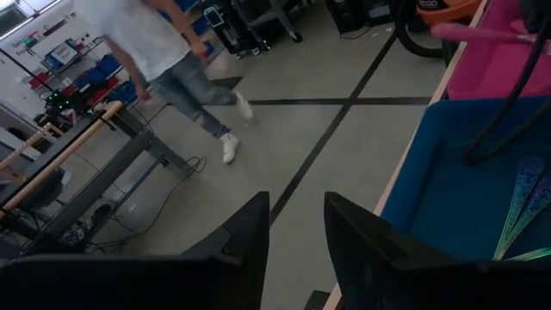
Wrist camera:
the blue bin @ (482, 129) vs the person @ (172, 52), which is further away Farther: the person
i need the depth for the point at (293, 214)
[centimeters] Close to 154.7 cm.
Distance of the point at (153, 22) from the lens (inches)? 64.3 in or so.
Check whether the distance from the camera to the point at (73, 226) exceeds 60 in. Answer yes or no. yes
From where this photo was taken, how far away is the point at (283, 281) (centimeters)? Looks like 130.0 cm.
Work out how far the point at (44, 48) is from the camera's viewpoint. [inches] It's 151.9 in away.
